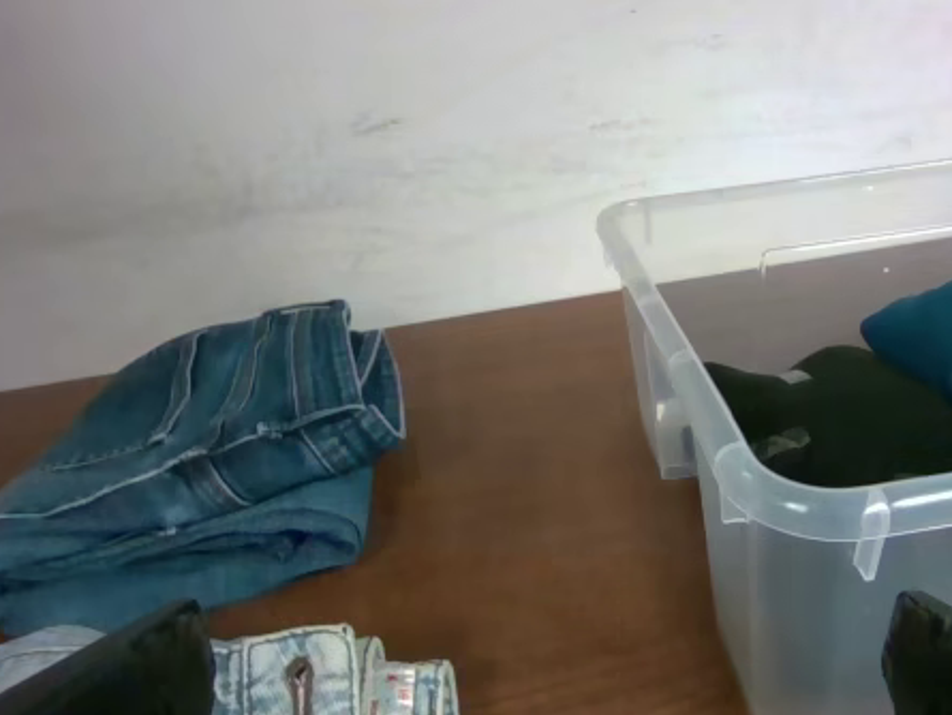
Cropping away the half of the image with the part of the blue garment at (193, 499), which half would be kept, right or left?
right

To centre the dark teal garment at (848, 427) by extending the frame, which side should I extend, right or left?
right

Suppose the picture is rotated 270 degrees clockwise. Is the dark teal garment at (848, 427) then in the top or bottom half?
top

